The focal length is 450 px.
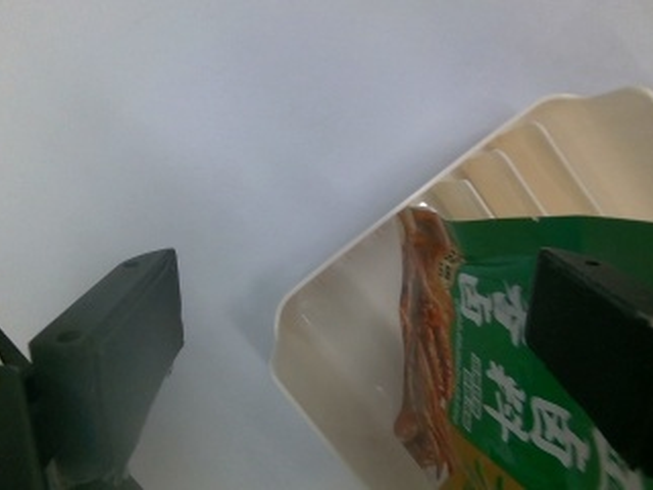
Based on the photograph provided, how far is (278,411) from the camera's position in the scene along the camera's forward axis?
1.059ft

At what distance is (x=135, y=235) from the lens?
0.305 meters

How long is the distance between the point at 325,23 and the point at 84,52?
0.162m

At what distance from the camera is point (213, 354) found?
0.316 meters

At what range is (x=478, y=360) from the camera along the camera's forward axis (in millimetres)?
196

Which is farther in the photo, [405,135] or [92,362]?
[405,135]

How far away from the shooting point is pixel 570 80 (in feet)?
0.996

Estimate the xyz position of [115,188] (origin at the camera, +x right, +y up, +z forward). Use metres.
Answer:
(-0.146, 0.039, 0.302)

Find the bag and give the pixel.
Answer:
(515,358)

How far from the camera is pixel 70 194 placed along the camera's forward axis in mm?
302

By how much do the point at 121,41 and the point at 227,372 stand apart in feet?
0.782

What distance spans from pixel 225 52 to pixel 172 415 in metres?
0.259

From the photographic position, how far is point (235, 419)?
1.059 feet

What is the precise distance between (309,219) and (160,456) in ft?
0.685

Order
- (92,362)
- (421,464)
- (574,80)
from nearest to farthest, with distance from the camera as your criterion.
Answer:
(92,362) < (421,464) < (574,80)

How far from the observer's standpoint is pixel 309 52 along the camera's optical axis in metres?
0.293

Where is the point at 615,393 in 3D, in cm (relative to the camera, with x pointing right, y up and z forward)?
(4.8, -2.5, 7.5)

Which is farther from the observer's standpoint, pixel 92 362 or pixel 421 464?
pixel 421 464
